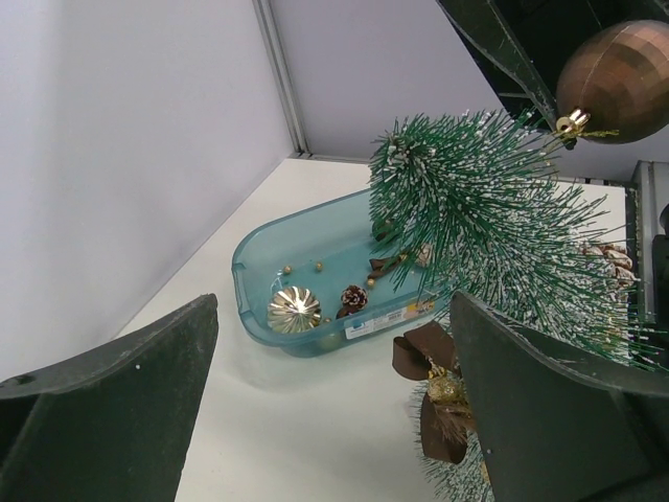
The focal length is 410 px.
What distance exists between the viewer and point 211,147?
79.1cm

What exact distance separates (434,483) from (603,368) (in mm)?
408

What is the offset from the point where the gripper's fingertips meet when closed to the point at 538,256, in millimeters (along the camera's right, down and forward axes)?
(81, -17, 11)

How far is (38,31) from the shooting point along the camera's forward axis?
0.507 meters

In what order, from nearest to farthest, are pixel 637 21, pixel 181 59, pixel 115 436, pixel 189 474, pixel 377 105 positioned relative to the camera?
pixel 115 436, pixel 637 21, pixel 189 474, pixel 181 59, pixel 377 105

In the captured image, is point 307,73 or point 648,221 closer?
point 648,221

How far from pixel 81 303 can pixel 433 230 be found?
63.1 cm

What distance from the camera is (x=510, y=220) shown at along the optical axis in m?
0.152

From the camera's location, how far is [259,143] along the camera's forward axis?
91.8cm

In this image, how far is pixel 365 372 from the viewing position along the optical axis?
0.533 meters

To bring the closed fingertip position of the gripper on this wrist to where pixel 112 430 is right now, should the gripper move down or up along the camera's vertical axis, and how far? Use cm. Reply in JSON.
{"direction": "down", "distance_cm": 1.7}

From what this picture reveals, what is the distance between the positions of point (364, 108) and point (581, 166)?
1.514 ft

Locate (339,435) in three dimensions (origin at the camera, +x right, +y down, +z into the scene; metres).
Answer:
(0.001, 0.213, 0.478)

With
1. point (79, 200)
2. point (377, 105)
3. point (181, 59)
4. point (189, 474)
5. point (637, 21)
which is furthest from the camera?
point (377, 105)

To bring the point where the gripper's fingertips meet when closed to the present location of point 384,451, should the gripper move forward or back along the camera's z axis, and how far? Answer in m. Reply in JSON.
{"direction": "forward", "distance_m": 0.306}

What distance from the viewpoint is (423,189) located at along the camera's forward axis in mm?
143

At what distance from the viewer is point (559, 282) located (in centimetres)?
16.6

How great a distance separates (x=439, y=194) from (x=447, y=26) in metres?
0.724

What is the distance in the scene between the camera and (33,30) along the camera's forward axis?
0.504 meters

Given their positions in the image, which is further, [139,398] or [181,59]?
[181,59]

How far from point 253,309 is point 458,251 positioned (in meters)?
0.435

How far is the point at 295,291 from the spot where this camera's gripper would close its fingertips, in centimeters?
42.7

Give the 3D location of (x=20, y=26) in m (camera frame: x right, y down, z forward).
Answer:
(-0.384, -0.275, 0.491)

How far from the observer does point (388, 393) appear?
1.660ft

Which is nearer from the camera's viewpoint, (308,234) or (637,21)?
(637,21)

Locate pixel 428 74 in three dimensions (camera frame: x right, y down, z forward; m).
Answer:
(0.178, -0.354, 0.803)

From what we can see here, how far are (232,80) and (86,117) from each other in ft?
1.042
